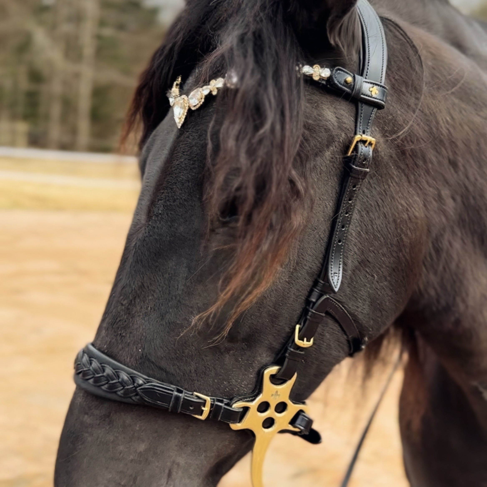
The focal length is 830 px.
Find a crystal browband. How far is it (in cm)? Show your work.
Position in the image: (311, 72)
Edges: (167, 97), (384, 86)
Size in pixels = √((384 − 167)² + (97 − 86)²) = 217 px
Real size ≈ 22.2 cm
Distance from the camera = focal length × real size ÷ size in pixels = 830 × 22.2 ÷ 217 = 84.9 cm
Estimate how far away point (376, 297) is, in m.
0.901
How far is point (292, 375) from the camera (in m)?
0.878
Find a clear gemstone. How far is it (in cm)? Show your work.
Position in the image: (180, 110)
Edges: (179, 127), (182, 96)
Size in pixels = √((182 − 179)² + (127 − 96)²) = 31 px
Real size ≈ 3.3 cm
Distance from the camera = focal length × real size ÷ size in pixels = 830 × 3.3 ÷ 31 = 88.4 cm
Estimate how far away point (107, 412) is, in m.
0.851
